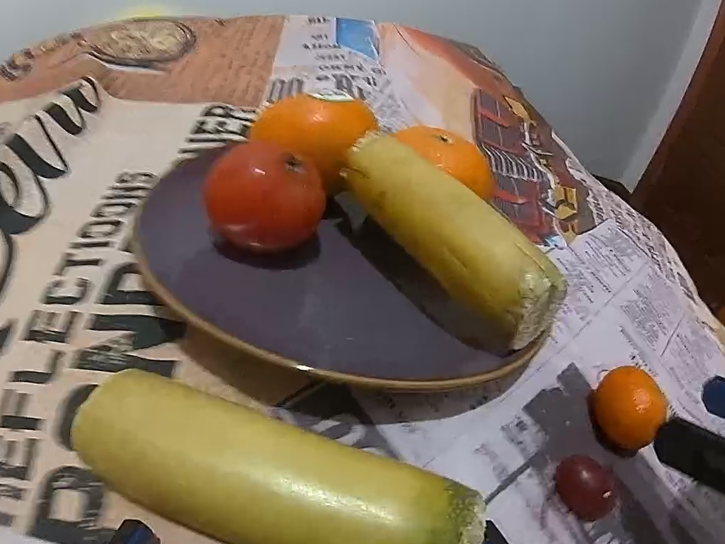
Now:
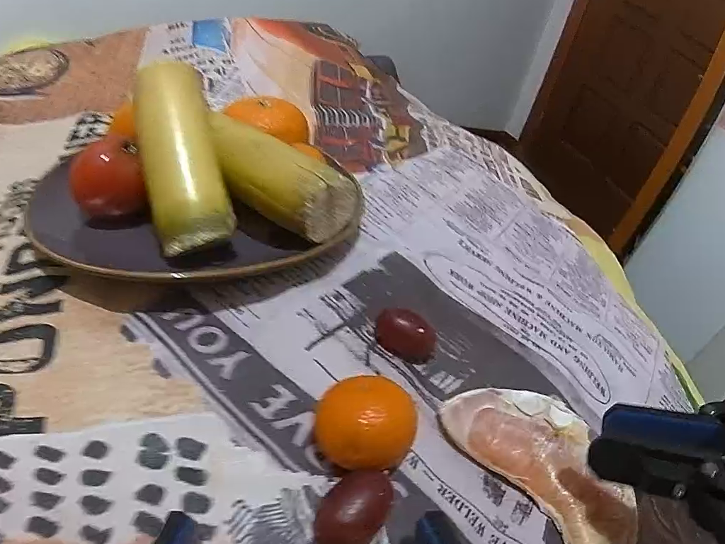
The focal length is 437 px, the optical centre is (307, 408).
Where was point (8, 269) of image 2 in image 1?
[106, 296]
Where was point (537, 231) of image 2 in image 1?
[694, 346]
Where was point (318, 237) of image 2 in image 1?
[520, 345]
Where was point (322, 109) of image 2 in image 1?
[487, 151]
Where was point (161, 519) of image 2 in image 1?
out of view
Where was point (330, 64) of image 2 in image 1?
[488, 95]
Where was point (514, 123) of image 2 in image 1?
[631, 174]
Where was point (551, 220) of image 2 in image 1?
[706, 332]
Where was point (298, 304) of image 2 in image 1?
[479, 434]
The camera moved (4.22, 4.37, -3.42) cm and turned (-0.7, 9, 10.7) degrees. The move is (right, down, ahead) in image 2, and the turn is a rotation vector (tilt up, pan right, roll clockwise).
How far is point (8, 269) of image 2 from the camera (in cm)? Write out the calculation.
Match in image 1: (106, 296)
Lens distortion: too large to triangulate
Depth by eye ≈ 18.3 cm
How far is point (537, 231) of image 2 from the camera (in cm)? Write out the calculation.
Match in image 1: (694, 346)
Lens distortion: too large to triangulate
Depth by eye ≈ 27.9 cm
